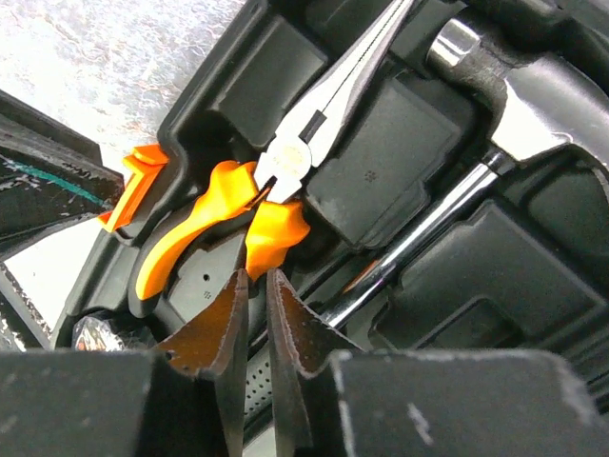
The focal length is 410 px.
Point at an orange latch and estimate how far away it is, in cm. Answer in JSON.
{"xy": [147, 159], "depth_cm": 15.0}
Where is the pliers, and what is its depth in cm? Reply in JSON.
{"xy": [259, 185], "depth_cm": 14.0}
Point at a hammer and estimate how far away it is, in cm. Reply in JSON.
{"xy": [553, 109], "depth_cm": 10.4}
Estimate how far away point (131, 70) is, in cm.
20.6
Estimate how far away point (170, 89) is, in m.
0.196
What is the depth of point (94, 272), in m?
0.188
